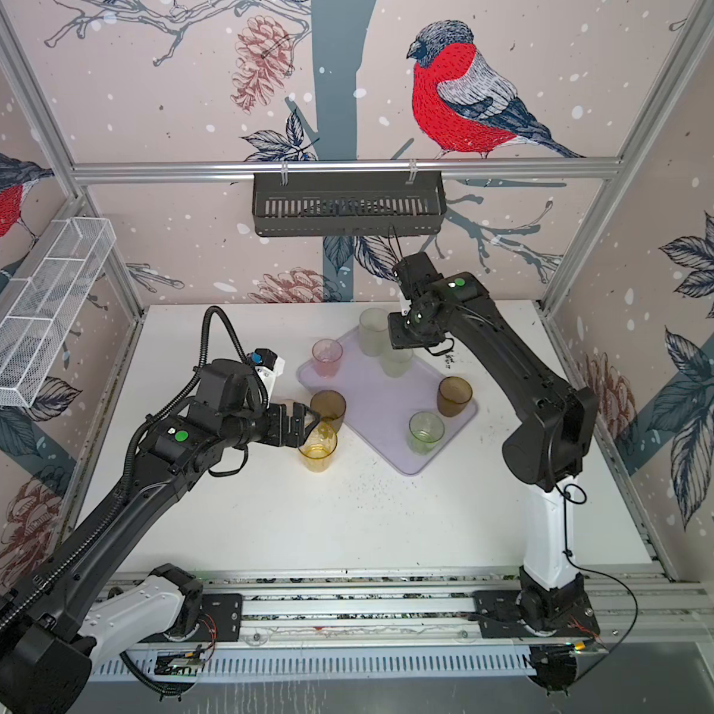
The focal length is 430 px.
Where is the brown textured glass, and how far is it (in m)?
(454, 392), 0.996 m
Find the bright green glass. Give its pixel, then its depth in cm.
(425, 431), 96.3 cm
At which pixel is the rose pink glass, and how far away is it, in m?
(326, 353), 1.082 m
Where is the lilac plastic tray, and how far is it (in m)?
(379, 401), 1.005 m
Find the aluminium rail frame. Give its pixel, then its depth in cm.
(633, 605), 69.2 cm
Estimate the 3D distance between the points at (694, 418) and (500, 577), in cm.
45.0
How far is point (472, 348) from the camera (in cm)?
63.1
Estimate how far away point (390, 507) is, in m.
0.870
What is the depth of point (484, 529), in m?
0.842
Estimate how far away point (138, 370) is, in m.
1.097
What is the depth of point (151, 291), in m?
1.227
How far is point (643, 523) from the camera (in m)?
0.897
